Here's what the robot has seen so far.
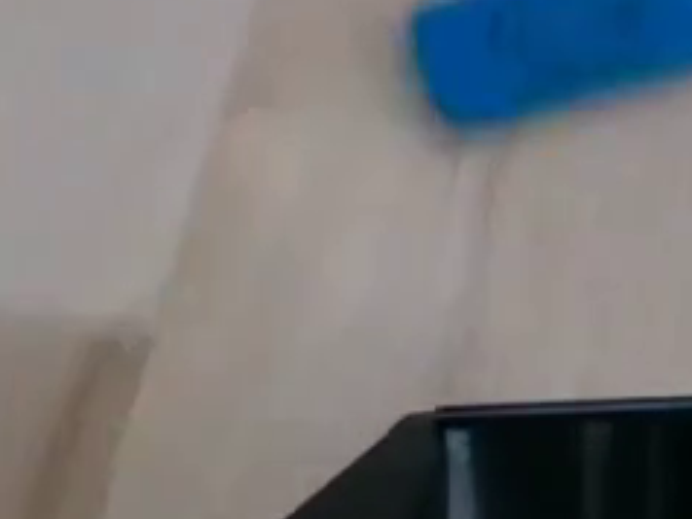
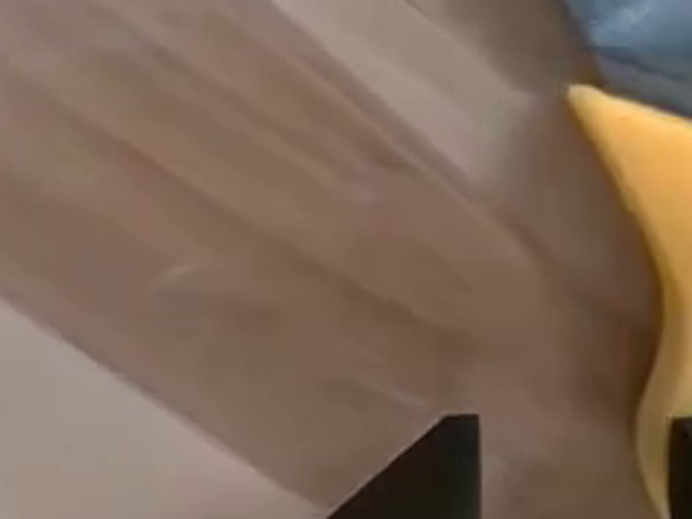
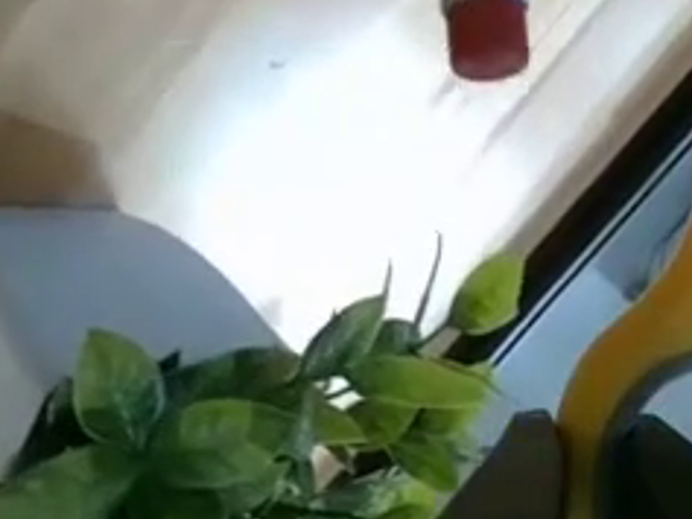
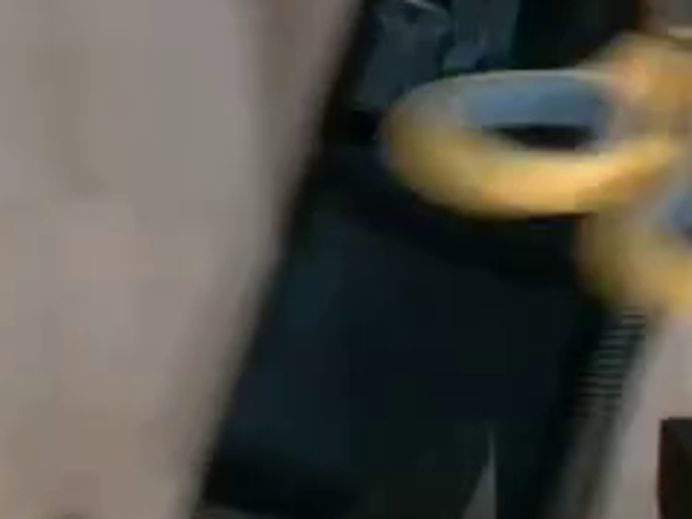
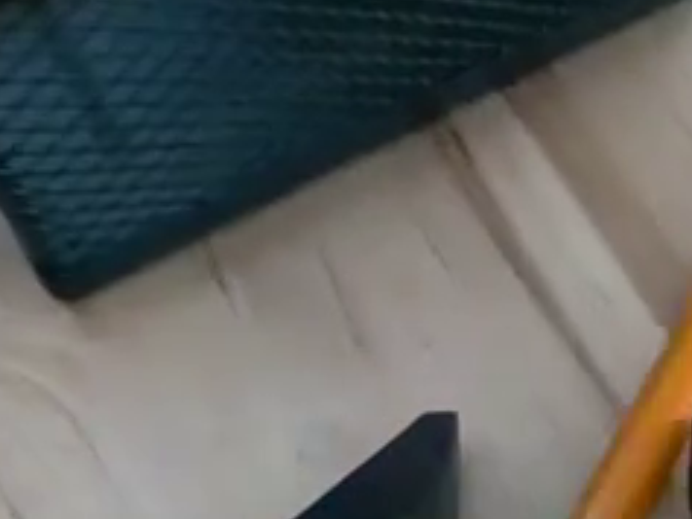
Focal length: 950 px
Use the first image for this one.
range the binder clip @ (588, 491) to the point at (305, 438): 1.8 in.
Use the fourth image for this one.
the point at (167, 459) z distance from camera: 11.4 in.
